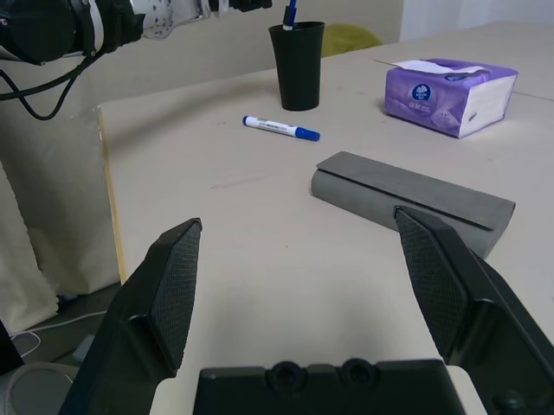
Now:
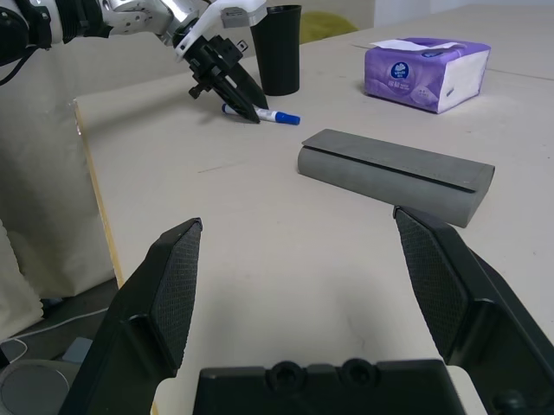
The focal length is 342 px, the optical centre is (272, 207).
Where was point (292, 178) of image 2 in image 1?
[304, 200]
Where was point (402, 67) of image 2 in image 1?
[424, 89]
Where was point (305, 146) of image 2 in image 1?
[319, 169]
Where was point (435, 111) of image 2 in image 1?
[456, 136]
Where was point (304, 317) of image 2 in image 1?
[306, 351]
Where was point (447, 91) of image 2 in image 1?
[470, 115]
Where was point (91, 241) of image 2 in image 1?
[107, 241]
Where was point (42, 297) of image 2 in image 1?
[58, 293]
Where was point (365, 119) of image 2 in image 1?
[383, 141]
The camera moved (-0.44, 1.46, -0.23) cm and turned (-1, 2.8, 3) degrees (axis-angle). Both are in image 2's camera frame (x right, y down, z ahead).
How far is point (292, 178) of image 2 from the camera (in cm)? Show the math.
In image 1: (304, 200)
Lens distortion: small
Without the rotation = (304, 200) rotated by (1, -2.8, -3) degrees = (287, 193)
Disparity in y = 193 − 178 = 15 px
Pixels from centre = 193 − 207 = -14 px
Depth = (focal length × move down − pixels from centre × move ahead) / disparity = (342 × 1.46 − (-14) × (-0.23)) / 15 = (499.32 − 3.22) / 15 = 496.1 / 15 = 33.1 cm
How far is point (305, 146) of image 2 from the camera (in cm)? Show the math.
In image 1: (319, 169)
Lens distortion: small
Without the rotation = (319, 169) rotated by (1, -2.8, -3) degrees = (300, 161)
Disparity in y = 161 − 146 = 15 px
Pixels from centre = 161 − 207 = -46 px
Depth = (focal length × move down − pixels from centre × move ahead) / disparity = (342 × 1.46 − (-46) × (-0.23)) / 15 = (499.32 − 10.58) / 15 = 488.74 / 15 = 32.6 cm
